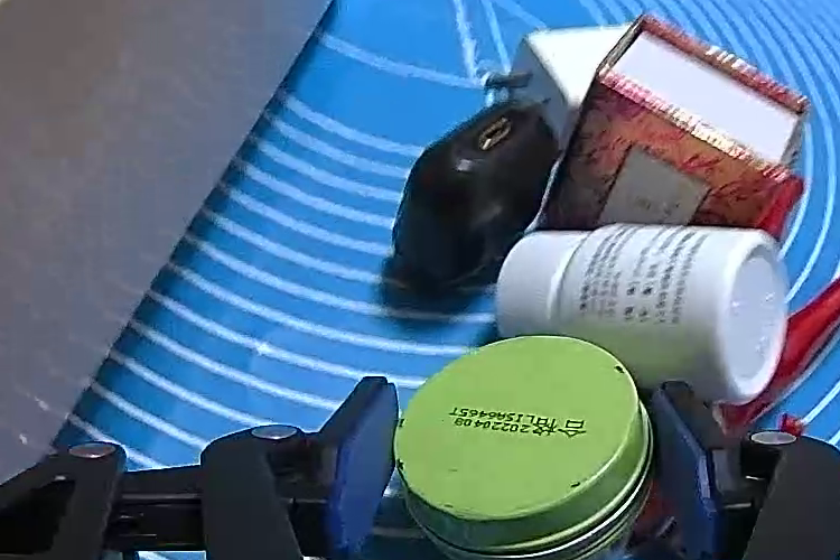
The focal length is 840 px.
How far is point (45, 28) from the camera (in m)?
0.10
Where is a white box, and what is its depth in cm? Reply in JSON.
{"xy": [562, 68], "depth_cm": 26.1}
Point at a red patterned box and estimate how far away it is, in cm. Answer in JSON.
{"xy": [680, 141], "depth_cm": 20.4}
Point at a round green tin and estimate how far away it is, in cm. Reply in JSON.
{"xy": [523, 449], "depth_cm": 12.9}
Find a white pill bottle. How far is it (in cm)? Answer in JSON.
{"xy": [646, 298], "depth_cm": 16.9}
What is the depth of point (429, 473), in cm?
12.9
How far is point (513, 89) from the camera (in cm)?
27.7
